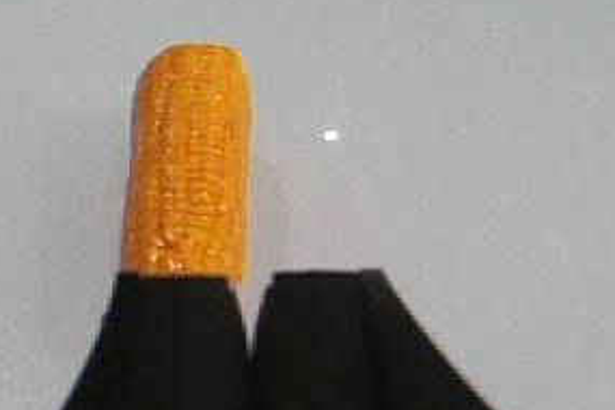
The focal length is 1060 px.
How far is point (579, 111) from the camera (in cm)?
42.8
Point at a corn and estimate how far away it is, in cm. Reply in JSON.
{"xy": [190, 117], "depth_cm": 35.9}
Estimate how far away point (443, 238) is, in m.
0.37
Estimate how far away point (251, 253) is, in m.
0.36
